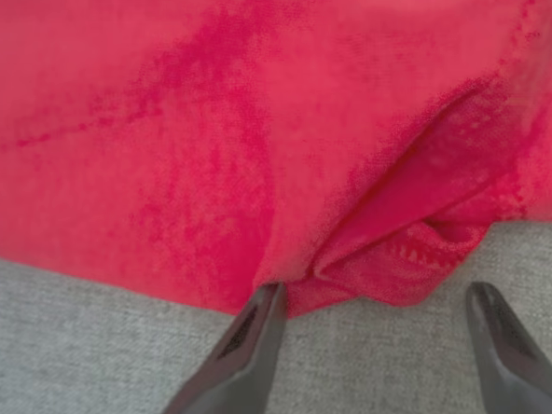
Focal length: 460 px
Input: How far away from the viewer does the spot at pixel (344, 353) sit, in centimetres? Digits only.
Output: 9.6
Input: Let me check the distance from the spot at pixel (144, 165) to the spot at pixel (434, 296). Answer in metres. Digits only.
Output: 0.069
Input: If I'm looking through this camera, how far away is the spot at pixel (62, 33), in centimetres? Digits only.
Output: 11.7
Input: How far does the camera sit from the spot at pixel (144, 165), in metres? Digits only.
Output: 0.109
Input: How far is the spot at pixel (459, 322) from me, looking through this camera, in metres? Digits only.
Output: 0.091
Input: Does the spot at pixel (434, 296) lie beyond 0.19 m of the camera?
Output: Nope.
